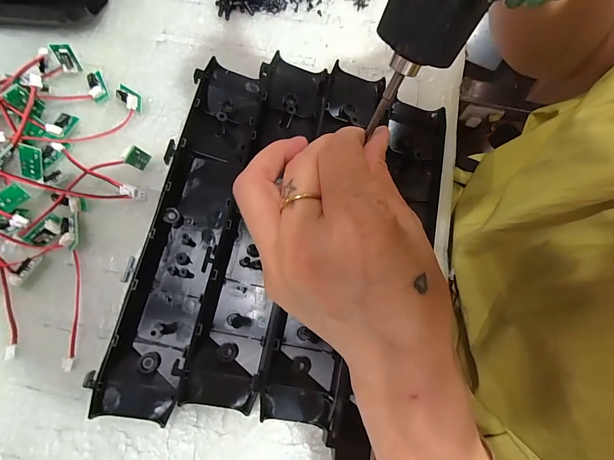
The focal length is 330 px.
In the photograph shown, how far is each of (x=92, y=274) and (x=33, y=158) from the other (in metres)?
0.101

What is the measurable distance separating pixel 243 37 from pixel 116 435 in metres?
0.341

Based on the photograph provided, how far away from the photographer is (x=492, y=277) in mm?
223

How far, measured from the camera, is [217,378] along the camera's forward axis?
0.222 metres

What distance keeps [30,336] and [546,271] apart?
34.0 cm

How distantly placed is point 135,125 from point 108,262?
120 mm

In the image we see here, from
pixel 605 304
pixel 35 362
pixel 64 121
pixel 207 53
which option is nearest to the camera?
pixel 605 304

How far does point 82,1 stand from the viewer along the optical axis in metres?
0.302

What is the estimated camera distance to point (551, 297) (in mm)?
165

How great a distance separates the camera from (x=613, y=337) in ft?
0.430

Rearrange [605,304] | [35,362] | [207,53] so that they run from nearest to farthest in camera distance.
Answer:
1. [605,304]
2. [35,362]
3. [207,53]

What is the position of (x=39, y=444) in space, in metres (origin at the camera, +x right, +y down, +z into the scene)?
(-0.179, 0.144, 0.218)

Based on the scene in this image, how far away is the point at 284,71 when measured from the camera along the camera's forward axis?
28.7 cm

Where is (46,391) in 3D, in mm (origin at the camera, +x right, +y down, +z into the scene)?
(-182, 113, 227)

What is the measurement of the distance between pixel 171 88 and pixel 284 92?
0.103 m

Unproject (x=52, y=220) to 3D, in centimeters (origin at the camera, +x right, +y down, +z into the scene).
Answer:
(-19.3, -0.7, 24.7)

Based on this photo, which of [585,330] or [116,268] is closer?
[585,330]

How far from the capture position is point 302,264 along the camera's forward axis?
11.5cm

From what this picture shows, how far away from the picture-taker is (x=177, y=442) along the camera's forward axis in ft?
0.719

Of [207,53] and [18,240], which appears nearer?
[18,240]

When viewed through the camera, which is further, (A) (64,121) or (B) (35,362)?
(A) (64,121)

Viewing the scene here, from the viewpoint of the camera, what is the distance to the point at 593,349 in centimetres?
13.7

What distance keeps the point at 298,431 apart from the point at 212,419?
6.0 cm
